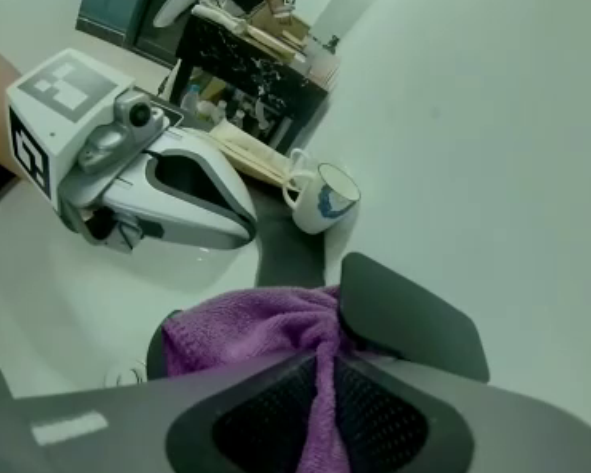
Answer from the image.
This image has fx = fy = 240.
camera range to point <283, 101>: 76 centimeters.
camera-to-point <427, 103> distance: 28 centimeters.
sensor-to-point <540, 270> distance: 11 centimeters.
point <115, 317> distance to camera: 29 centimeters.
point <448, 35> distance from viewpoint: 28 centimeters.
camera depth of point <345, 194>: 33 centimeters.
point <286, 264> camera depth: 33 centimeters.
spatial distance point <540, 270> to point <448, 35>: 42 centimeters.
